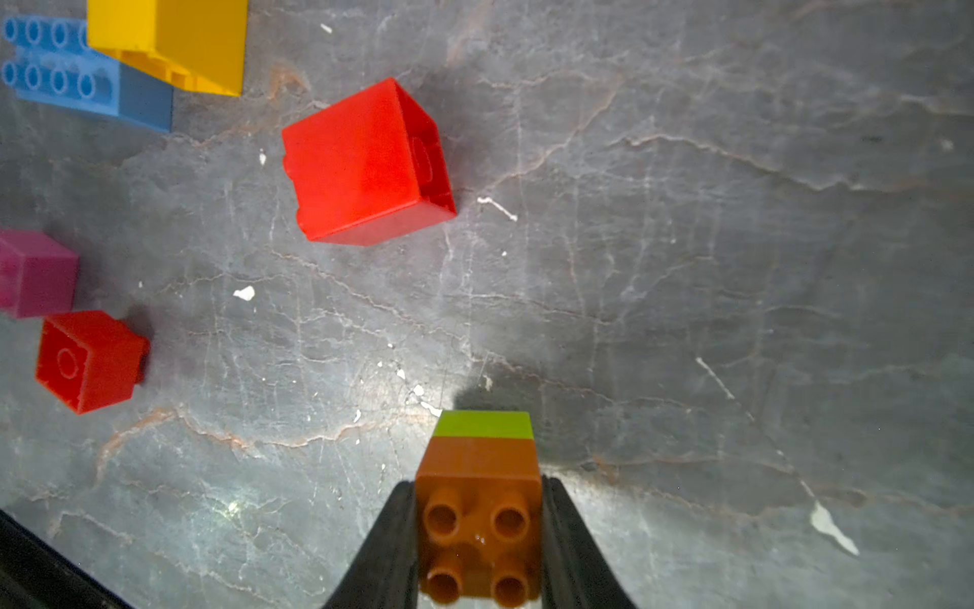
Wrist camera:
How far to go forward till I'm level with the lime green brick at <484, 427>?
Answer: 17 mm.
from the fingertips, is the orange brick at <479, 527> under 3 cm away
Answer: Yes.
